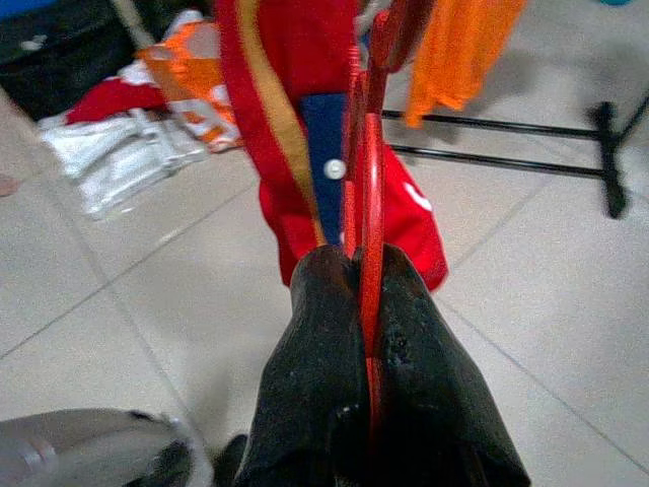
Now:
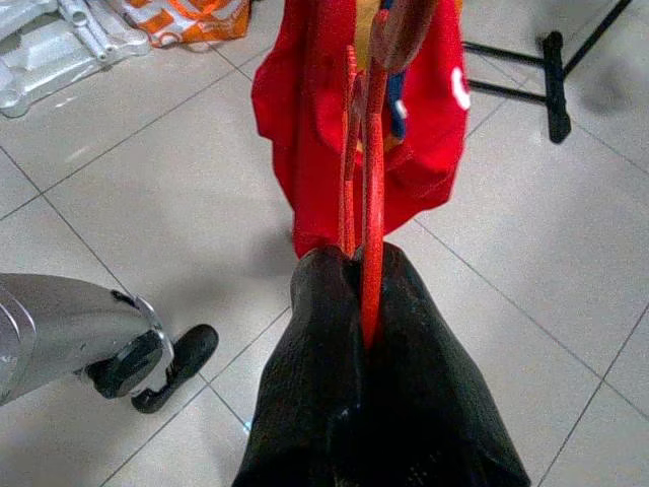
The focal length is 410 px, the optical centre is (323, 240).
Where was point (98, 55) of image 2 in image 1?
[165, 164]
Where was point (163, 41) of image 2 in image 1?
[219, 147]
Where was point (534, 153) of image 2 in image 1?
[589, 230]
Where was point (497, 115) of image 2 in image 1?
[544, 193]
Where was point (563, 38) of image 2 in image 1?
[617, 107]
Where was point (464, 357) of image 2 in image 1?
on the gripper
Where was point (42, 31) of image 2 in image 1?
[125, 150]
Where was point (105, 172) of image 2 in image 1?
[161, 265]
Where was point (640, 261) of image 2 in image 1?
out of view
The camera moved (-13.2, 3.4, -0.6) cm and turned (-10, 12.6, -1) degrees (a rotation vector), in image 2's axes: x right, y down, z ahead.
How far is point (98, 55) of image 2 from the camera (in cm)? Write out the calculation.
In image 1: (165, 164)
Lens distortion: small
With the camera's turn undone = (165, 164) rotated by (10, -12.6, 1) degrees = (39, 67)
Shift in x = 39 − 98 = -59 px
Pixels from centre = 39 − 323 = -284 px
Depth = (focal length × move right − pixels from centre × move ahead) / shift = (410 × (-13.2) − (-284) × (-0.6)) / (-59) = (-5412 − 170.4) / (-59) = -5582.4 / (-59) = 94.6 cm
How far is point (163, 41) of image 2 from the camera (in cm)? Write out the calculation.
In image 1: (219, 147)
Lens distortion: small
With the camera's turn undone = (219, 147) rotated by (10, -12.6, 1) degrees = (108, 52)
Shift in x = 108 − 163 = -55 px
Pixels from centre = 108 − 323 = -215 px
Depth = (focal length × move right − pixels from centre × move ahead) / shift = (410 × (-13.2) − (-215) × (-0.6)) / (-55) = (-5412 − 129) / (-55) = -5541 / (-55) = 100.7 cm
